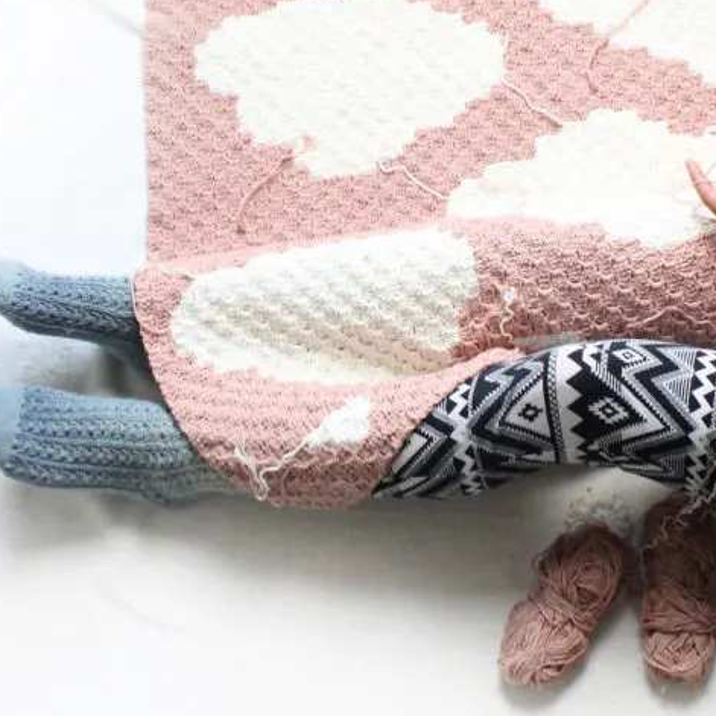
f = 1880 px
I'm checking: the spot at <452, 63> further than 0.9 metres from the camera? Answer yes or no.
Yes
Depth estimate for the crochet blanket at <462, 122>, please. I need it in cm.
About 200.4 centimetres.
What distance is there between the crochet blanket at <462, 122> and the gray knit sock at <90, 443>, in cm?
roughly 51.3 centimetres
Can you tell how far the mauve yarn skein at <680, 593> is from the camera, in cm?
The depth is 185.2 centimetres.
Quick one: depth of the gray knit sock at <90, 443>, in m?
About 1.871 metres.
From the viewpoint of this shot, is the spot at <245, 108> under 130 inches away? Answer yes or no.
Yes
